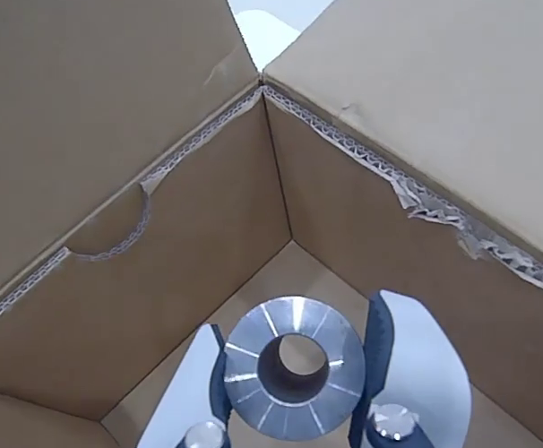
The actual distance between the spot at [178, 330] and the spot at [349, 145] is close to 19.7 cm.
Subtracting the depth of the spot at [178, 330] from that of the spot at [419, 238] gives -10.2 cm.
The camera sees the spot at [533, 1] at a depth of 23.2 cm.
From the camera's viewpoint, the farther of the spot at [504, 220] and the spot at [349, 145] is the spot at [349, 145].
